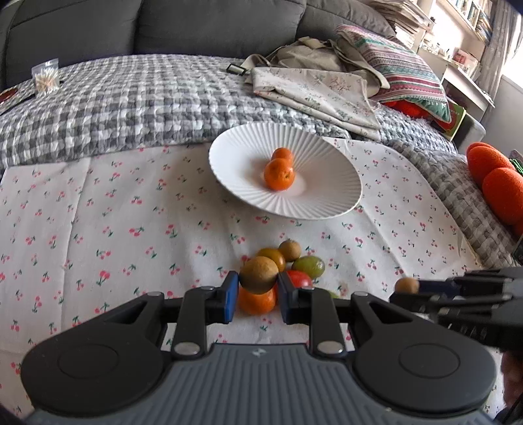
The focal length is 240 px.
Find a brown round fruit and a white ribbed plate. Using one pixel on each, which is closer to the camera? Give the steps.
Brown round fruit: at (258, 273), depth ~ 14.2 cm
White ribbed plate: at (326, 189), depth ~ 33.6 cm
Depths: 14.2 < 33.6
Closer: brown round fruit
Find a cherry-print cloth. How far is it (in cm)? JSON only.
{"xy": [93, 233], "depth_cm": 23.6}
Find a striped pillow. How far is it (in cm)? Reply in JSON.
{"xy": [414, 83], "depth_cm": 53.5}
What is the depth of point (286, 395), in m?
0.044
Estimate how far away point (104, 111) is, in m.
0.311
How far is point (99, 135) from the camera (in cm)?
30.7
